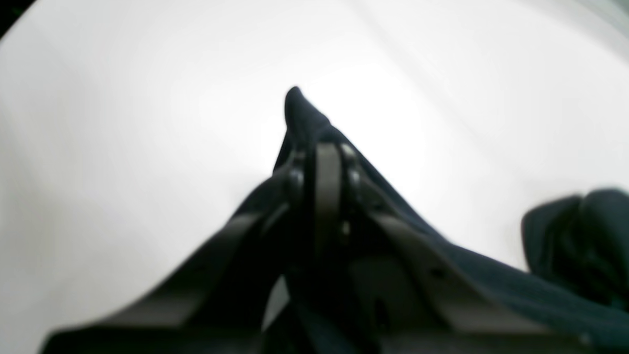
Prompt: I want to know how far the surface at (499, 112) is from the camera. Round it.
Response: about 10 inches

Prompt: I want to know how far the surface at (30, 345) is from the camera. Round it.
Response: about 6 inches

Prompt: I want to know how far the surface at (180, 210) is from the camera. Round it.
Response: about 7 inches

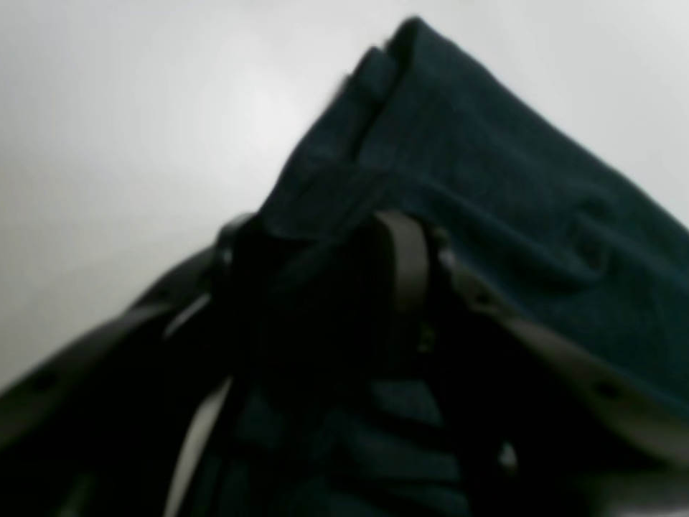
Prompt: I want to know how far the surface at (204, 243) is from the camera. Round it.
Response: about 4 inches

Prompt: I want to know how far the surface at (159, 248) is from the camera. Round it.
Response: about 4 inches

Prompt: I want to know how far the surface at (95, 291) is from the camera. Round it.
Response: about 4 inches

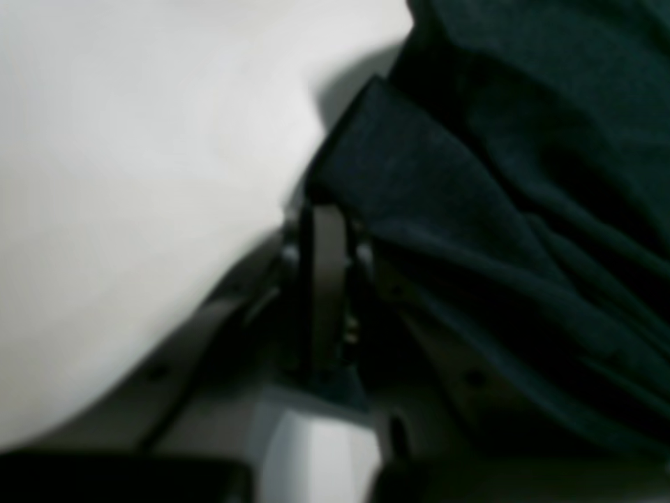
Prompt: I want to know how far the surface at (358, 32) is from the camera. Round it.
Response: about 5 inches

Prompt: I want to know how far the surface at (197, 70) is from the camera. Round it.
Response: about 5 inches

Prompt: I want to know how far the surface at (255, 84) is from the camera. Round it.
Response: about 5 inches

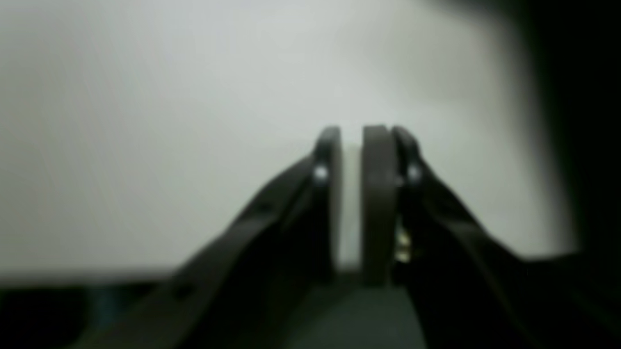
Prompt: I want to know how far the surface at (144, 3) is from the camera. Round it.
Response: about 5 inches

Prompt: I want to know how far the surface at (76, 150) is from the camera. Round it.
Response: about 5 inches

Prompt: I want to know how far the surface at (184, 59) is from the camera. Round it.
Response: about 5 inches

